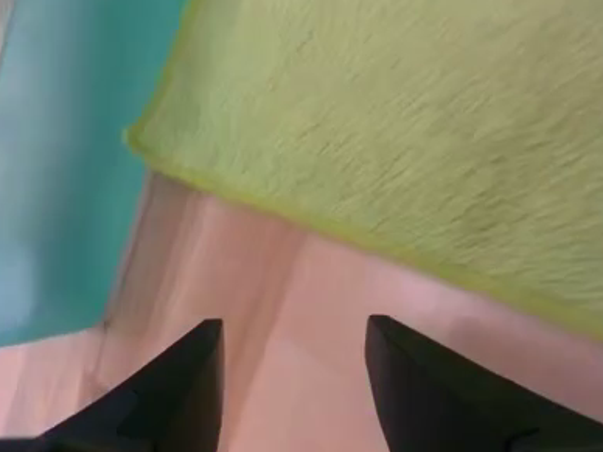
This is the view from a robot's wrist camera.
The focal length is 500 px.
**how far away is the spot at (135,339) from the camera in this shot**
19.2cm or so.

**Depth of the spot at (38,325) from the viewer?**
Approximately 17.8cm.

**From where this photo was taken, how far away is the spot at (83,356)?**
21.0cm from the camera.

